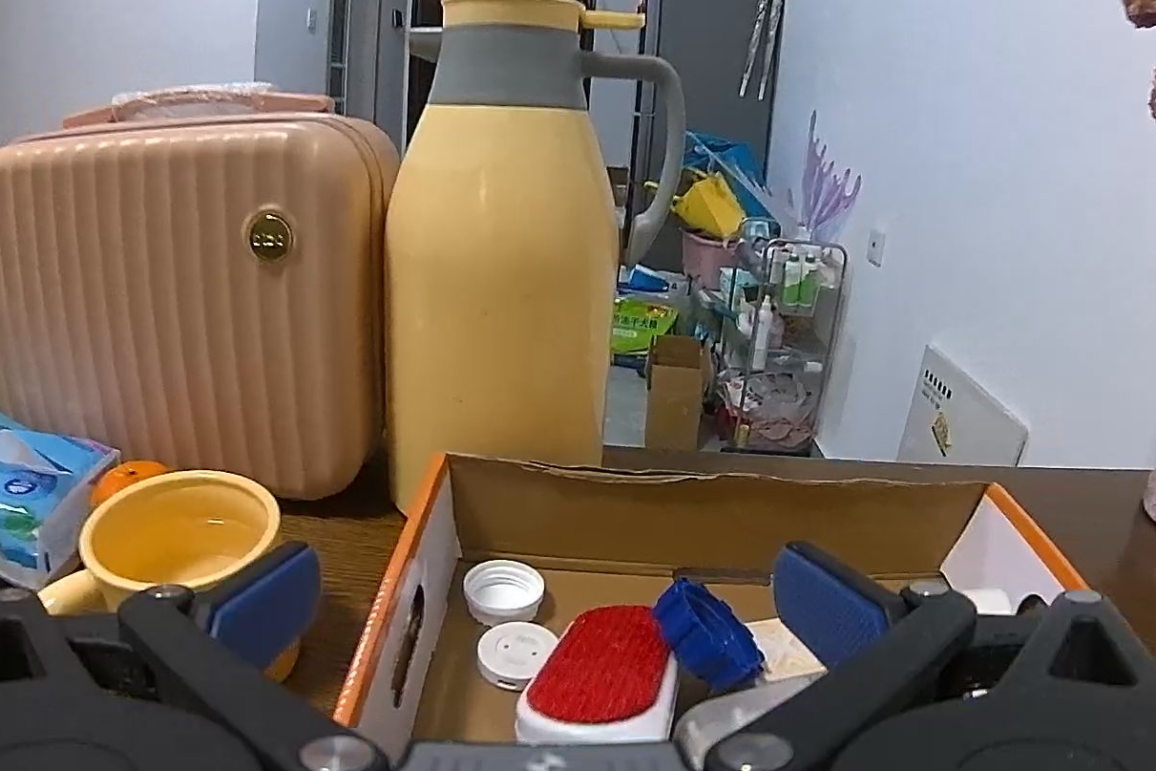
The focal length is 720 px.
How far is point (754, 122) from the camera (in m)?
2.745
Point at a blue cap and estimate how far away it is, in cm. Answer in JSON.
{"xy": [707, 637], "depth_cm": 26.0}
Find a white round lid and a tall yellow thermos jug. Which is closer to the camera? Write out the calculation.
White round lid: pixel (512, 651), depth ≈ 32.1 cm
Tall yellow thermos jug: pixel (501, 215), depth ≈ 36.6 cm
Depths: 32.1 < 36.6
Closer to the camera: white round lid
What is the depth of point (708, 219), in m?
2.490
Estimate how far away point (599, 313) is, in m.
0.416
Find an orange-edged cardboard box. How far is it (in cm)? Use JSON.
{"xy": [607, 538], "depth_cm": 39.0}
